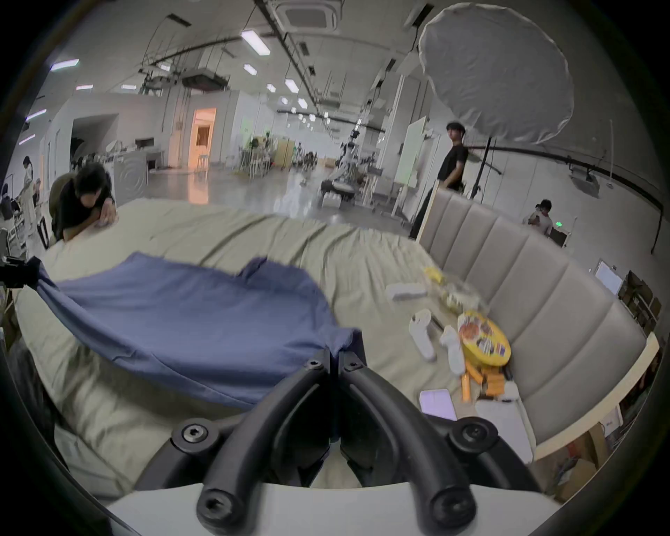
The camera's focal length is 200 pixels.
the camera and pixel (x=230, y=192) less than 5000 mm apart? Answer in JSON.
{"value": true}
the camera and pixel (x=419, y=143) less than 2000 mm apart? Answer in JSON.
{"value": false}
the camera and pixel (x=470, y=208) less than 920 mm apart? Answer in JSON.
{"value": true}
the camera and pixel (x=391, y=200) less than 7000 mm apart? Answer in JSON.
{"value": true}
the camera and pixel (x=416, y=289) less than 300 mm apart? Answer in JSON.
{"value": false}
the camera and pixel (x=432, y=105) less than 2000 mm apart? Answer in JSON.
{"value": false}
